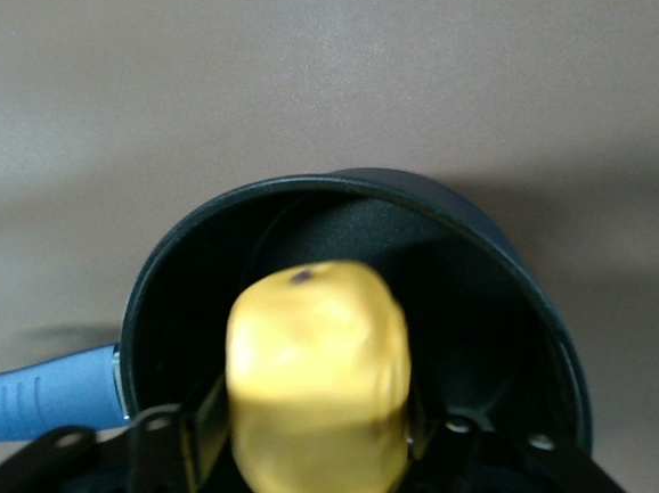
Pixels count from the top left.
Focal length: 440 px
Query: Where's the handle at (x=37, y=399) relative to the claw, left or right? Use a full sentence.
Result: In the photo, the handle at (x=37, y=399) is found to the left of the gripper.
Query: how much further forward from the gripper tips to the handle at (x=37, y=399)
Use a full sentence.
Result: Projected onto the approach axis, the distance from the fingertips to the handle at (x=37, y=399) comes to 0.014 metres.
